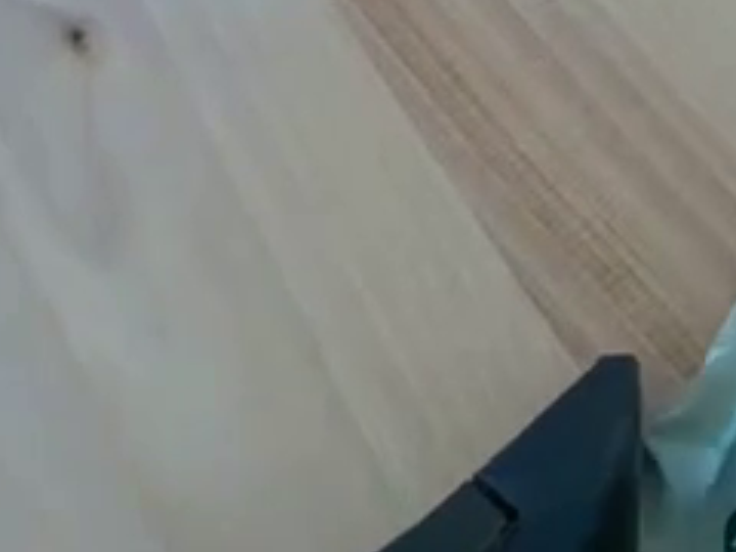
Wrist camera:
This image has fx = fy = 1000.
distance from camera to pixel x=621, y=338:
0.10 metres
pixel x=703, y=421 z distance from camera:
0.10 metres
pixel x=115, y=167 distance from lens:
0.12 metres
distance pixel x=197, y=335 to pixel x=483, y=424:
0.03 metres
pixel x=483, y=424 depth from viewpoint:
0.10 metres
depth of pixel x=685, y=225:
0.10 metres
